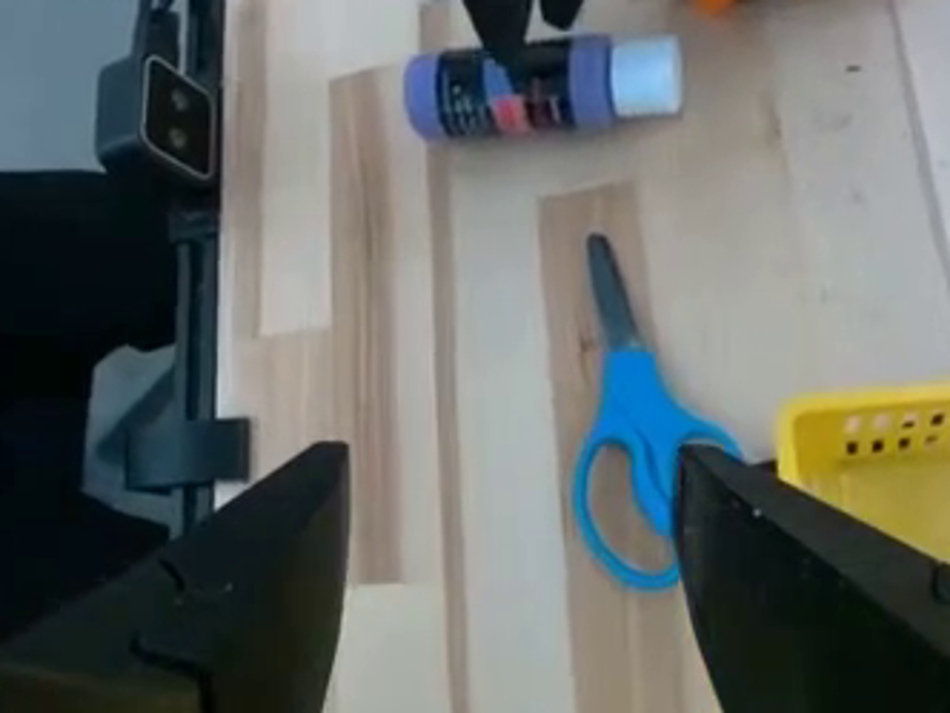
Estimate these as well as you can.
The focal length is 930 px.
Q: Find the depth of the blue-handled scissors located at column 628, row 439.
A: It's 31.0 cm away.
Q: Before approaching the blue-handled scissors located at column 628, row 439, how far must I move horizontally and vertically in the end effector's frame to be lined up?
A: Move the gripper 5.6 cm to the right and 9.0 cm down.
